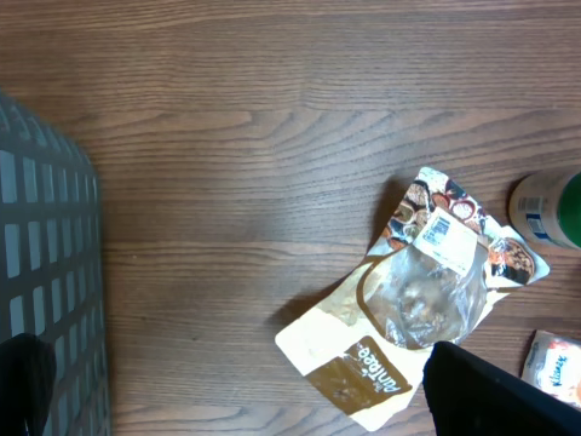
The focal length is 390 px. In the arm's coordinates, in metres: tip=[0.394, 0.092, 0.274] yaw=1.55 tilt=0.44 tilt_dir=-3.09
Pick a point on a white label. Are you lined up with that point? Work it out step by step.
White label: at (444, 241)
Where the gripper would land: (243, 249)
Error right in the image ≈ 0.164 m
Error up in the image ≈ 0.014 m
Image right, in the arm's axes = (cos(yaw), sin(yaw)) = (cos(1.55), sin(1.55)) = (0.021, 1.000)
Image up, in the arm's axes = (-sin(yaw), cos(yaw)) = (-1.000, 0.021)
Move = error right × image right + error up × image up = 0.164 × (0.021, 1.000) + 0.014 × (-1.000, 0.021) = (-0.011, 0.164) m
Target = tip + move = (0.394, 0.092) + (-0.011, 0.164) = (0.383, 0.256) m
Length of the move = √((-0.011)² + 0.164²) = 0.164 m
Lined up (within 0.02 m)? 0.164 ≥ 0.02, so no
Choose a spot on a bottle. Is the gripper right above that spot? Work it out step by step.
Bottle: at (565, 199)
Where the gripper would land: (243, 249)
Error right in the image ≈ 0.242 m
Error up in the image ≈ 0.049 m
Image right, in the arm's axes = (cos(yaw), sin(yaw)) = (cos(1.55), sin(1.55)) = (0.021, 1.000)
Image up, in the arm's axes = (-sin(yaw), cos(yaw)) = (-1.000, 0.021)
Move = error right × image right + error up × image up = 0.242 × (0.021, 1.000) + 0.049 × (-1.000, 0.021) = (-0.044, 0.243) m
Target = tip + move = (0.394, 0.092) + (-0.044, 0.243) = (0.350, 0.335) m
Length of the move = √((-0.044)² + 0.243²) = 0.247 m
Lined up (within 0.02 m)? 0.247 ≥ 0.02, so no
